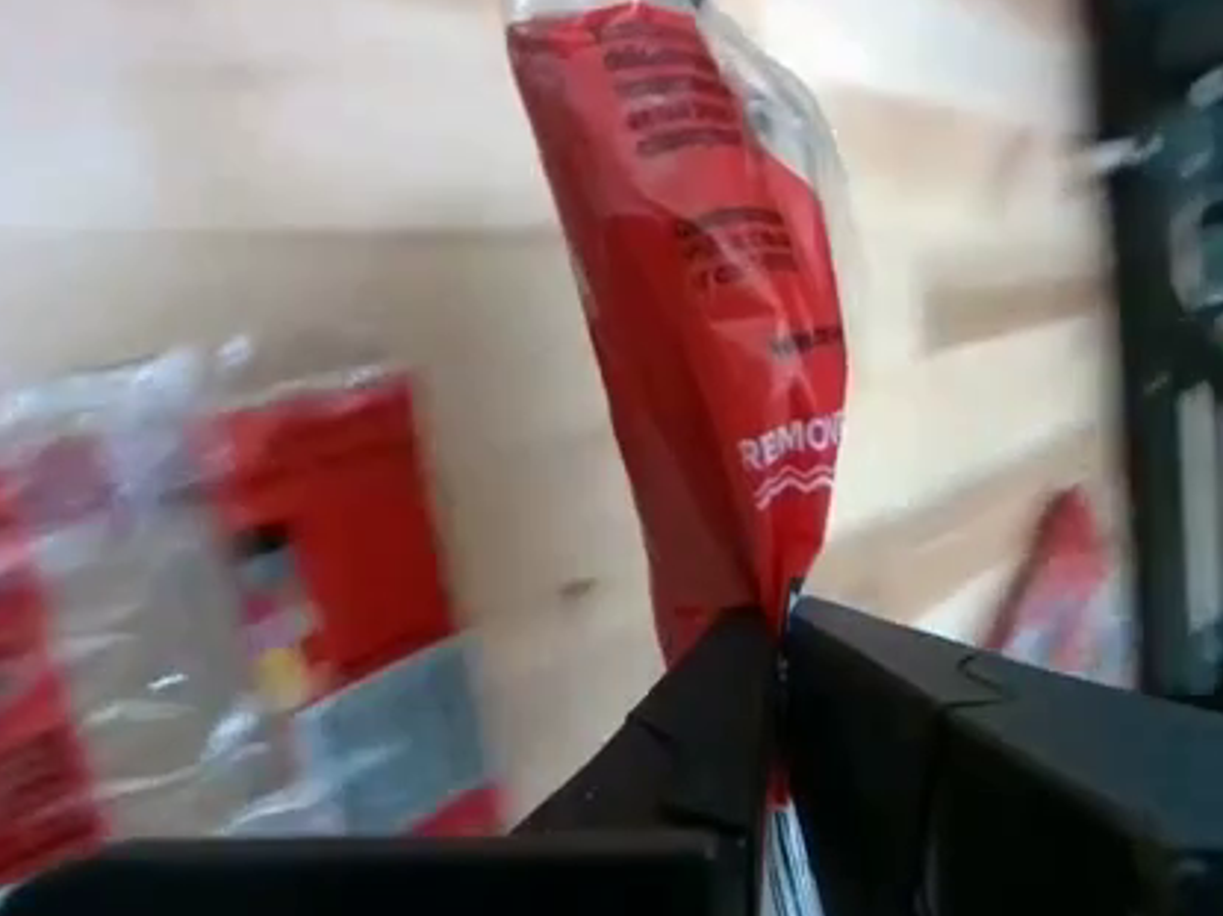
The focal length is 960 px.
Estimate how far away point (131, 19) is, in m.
0.151
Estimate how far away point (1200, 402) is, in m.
0.535
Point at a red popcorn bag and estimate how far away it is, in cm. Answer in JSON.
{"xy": [682, 131], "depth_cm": 10.5}
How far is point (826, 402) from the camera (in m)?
0.106
